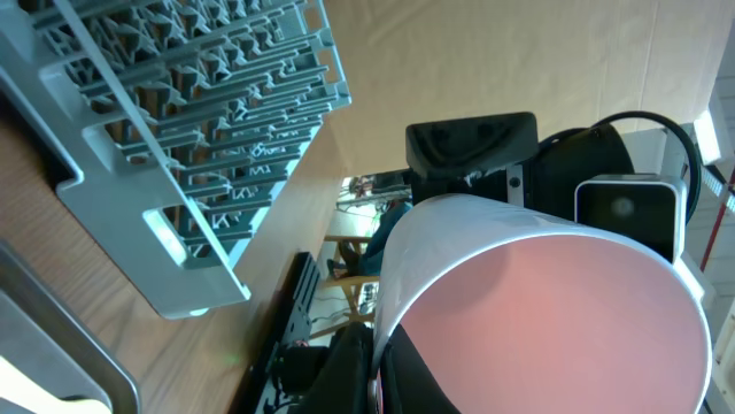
In camera coordinates, the point at (386, 102) has a depth of 82 centimeters.
Seen from the camera, the point at (293, 260) lies at a depth of 63 centimeters.
Between the point at (629, 63) and the point at (378, 350), the one more in the foreground is the point at (378, 350).
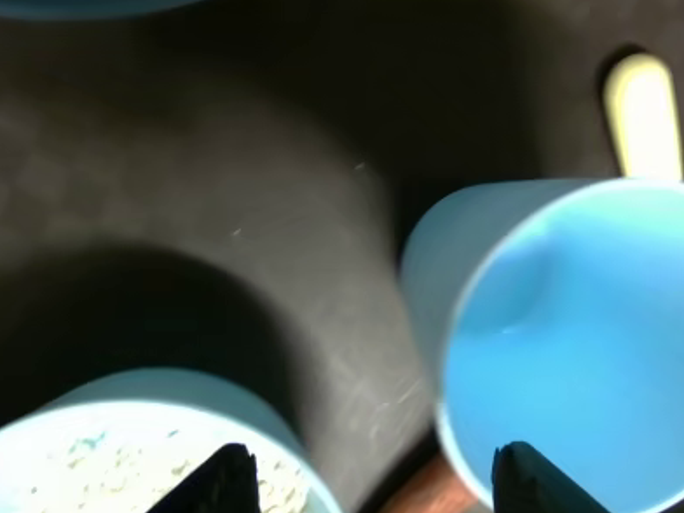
In camera coordinates, the point at (180, 49) has a depth of 17 centimeters.
Seen from the camera, the point at (314, 152) lies at a depth of 18 centimeters.
Between the point at (376, 220) and the point at (601, 395), the one more in the foreground is the point at (601, 395).
